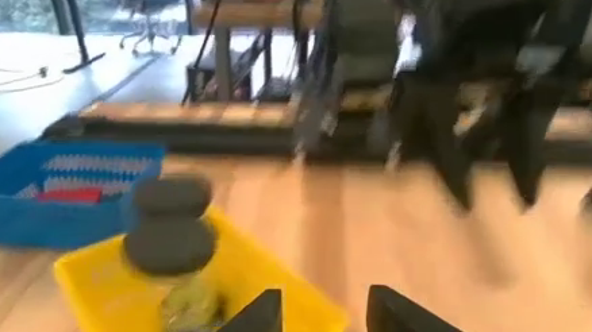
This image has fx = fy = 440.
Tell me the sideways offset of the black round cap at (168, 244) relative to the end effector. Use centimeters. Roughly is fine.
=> Left: 7 centimeters.
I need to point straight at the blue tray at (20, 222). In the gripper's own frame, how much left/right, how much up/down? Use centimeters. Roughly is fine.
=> Left: 23 centimeters / down: 6 centimeters.
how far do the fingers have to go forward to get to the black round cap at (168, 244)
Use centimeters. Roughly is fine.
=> 10 centimeters.
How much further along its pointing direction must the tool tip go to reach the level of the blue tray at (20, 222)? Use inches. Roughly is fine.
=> 10 inches.
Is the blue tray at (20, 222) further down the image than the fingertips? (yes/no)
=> No.
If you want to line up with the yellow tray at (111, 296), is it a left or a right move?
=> Left.
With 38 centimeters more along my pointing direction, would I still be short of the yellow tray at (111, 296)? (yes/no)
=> No.
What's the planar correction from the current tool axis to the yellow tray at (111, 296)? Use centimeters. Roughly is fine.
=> Left: 13 centimeters / down: 9 centimeters.
